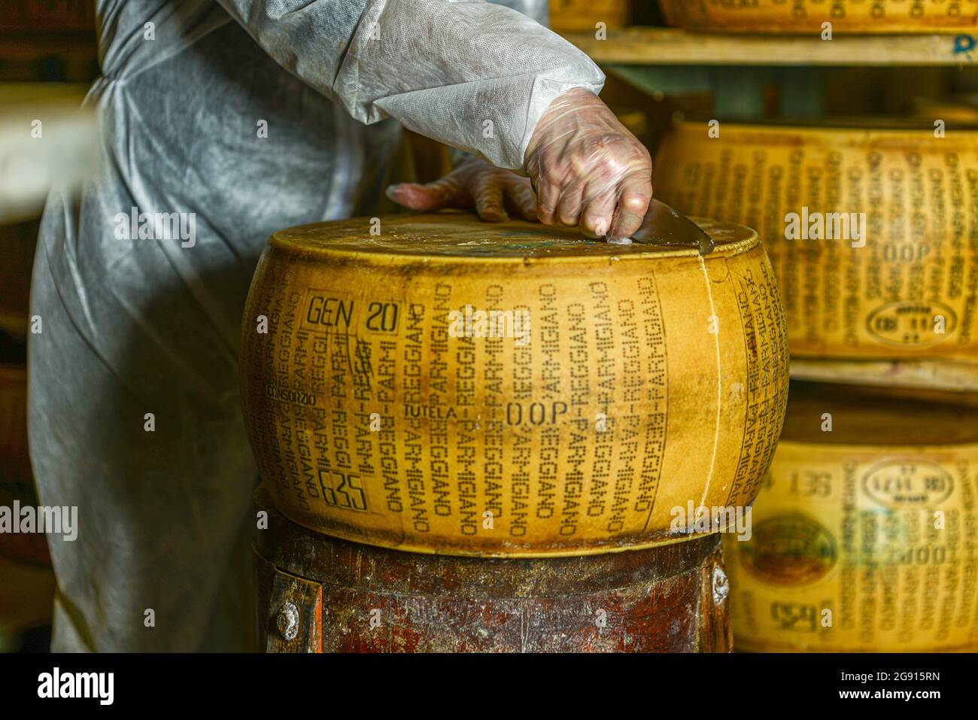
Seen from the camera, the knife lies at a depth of 1.4 m.
